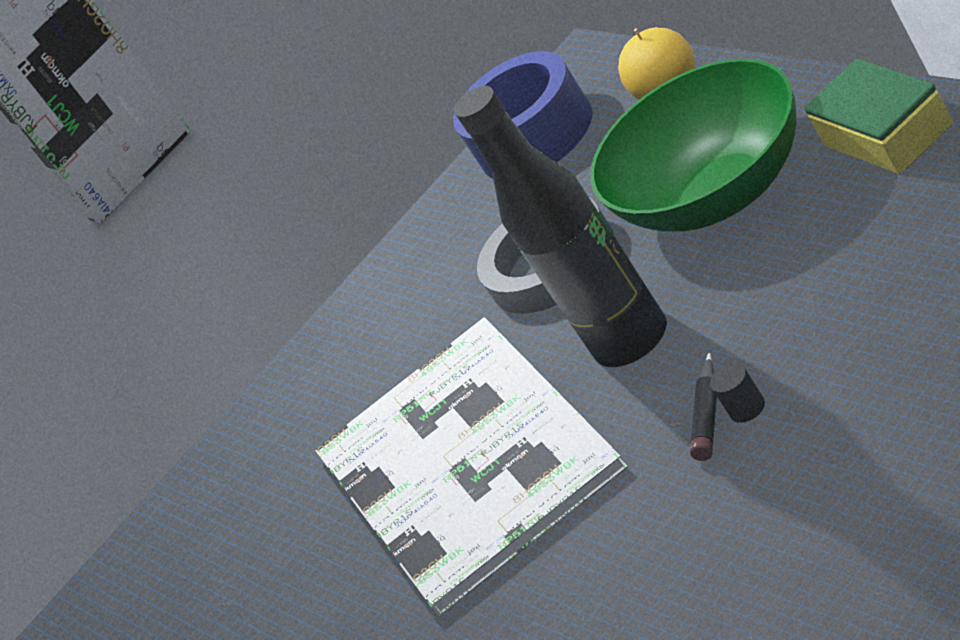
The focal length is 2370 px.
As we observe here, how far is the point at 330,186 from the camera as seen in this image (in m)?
3.659

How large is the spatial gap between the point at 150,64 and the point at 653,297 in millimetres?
2748

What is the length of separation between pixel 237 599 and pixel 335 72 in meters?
2.282

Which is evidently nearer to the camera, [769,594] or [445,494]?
[769,594]

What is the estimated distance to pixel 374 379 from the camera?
1834 millimetres

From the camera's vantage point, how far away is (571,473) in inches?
63.48

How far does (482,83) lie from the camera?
1.976 meters

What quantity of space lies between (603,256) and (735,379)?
0.139m

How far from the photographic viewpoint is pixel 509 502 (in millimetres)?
1624

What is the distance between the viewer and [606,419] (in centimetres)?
165.4

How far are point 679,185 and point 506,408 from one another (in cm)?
23.6

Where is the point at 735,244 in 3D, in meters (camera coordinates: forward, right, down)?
(1.723, 0.185, -0.055)

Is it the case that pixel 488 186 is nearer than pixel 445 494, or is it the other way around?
pixel 445 494

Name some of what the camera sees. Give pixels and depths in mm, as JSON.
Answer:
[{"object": "marker", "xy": [703, 415], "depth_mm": 1581}, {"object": "cap", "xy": [737, 393], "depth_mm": 1562}]

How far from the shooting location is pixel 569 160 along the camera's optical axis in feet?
6.287

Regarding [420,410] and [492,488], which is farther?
[420,410]

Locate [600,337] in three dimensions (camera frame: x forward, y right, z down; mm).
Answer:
(1672, 85, 12)

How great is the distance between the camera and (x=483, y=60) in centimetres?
369.8
